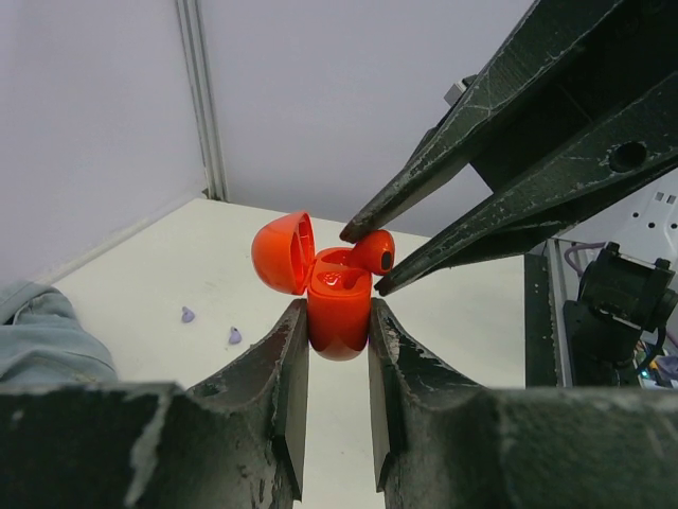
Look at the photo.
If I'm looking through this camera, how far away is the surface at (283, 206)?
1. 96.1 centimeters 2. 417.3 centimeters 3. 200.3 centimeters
1

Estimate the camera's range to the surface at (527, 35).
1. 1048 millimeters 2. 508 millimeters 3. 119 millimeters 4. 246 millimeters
3

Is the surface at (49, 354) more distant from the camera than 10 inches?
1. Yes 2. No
1

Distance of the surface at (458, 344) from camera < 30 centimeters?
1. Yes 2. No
2

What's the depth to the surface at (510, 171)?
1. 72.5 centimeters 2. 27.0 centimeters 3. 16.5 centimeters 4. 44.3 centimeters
3

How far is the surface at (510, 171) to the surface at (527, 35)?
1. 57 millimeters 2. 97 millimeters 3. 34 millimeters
1

